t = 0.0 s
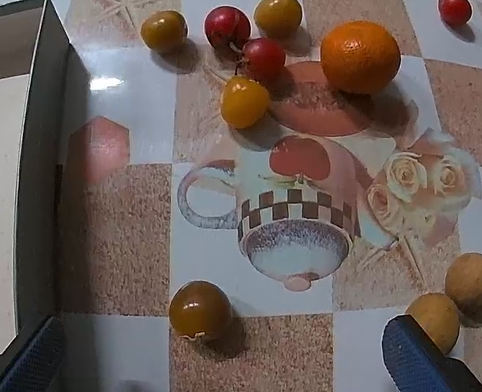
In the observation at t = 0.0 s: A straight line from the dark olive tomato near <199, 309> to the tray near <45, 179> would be 0.083m long.
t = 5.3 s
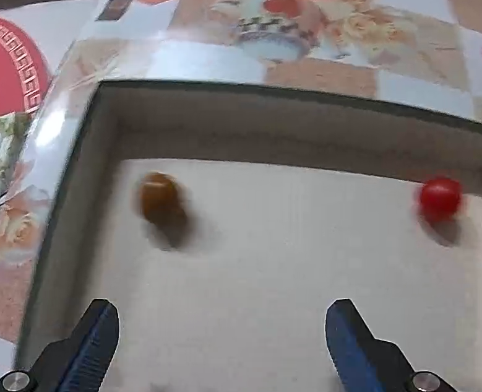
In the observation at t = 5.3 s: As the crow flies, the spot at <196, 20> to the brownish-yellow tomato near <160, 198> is 0.133m.
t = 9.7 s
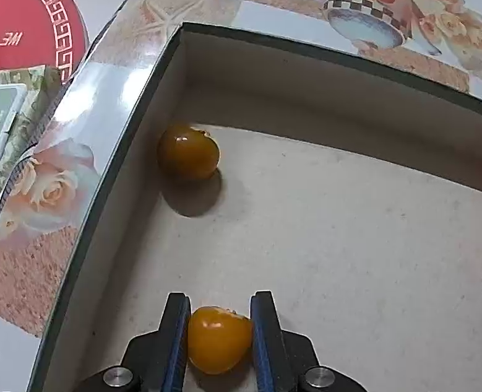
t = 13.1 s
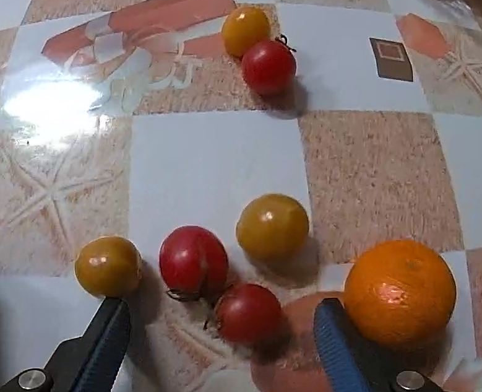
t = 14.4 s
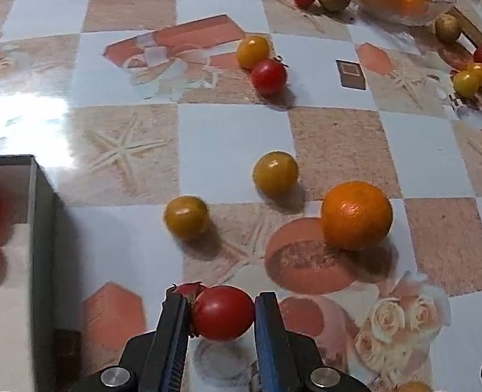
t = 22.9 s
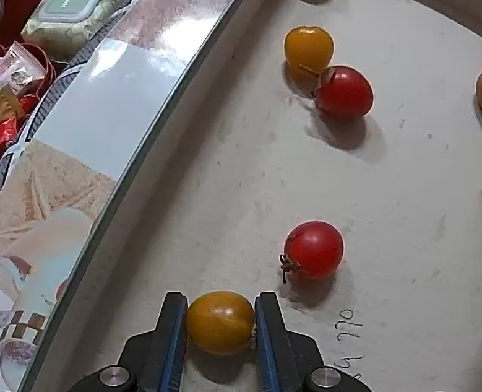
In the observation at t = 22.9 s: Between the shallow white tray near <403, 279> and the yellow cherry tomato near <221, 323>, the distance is 0.074m.
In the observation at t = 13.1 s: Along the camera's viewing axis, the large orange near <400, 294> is 0.100m out.
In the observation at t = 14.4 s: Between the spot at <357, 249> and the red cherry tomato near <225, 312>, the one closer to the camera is the red cherry tomato near <225, 312>.
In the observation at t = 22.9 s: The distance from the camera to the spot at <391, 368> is 0.125m.
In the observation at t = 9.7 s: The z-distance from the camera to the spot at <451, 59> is 0.182m.
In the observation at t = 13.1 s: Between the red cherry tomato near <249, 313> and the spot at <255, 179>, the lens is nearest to the red cherry tomato near <249, 313>.
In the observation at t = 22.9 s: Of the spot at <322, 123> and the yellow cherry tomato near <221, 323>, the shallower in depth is the yellow cherry tomato near <221, 323>.
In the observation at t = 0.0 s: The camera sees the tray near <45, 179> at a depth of 0.144m.
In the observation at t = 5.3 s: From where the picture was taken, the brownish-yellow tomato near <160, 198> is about 0.162m away.
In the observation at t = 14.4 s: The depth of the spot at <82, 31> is 0.230m.
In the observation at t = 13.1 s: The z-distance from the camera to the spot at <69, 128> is 0.143m.
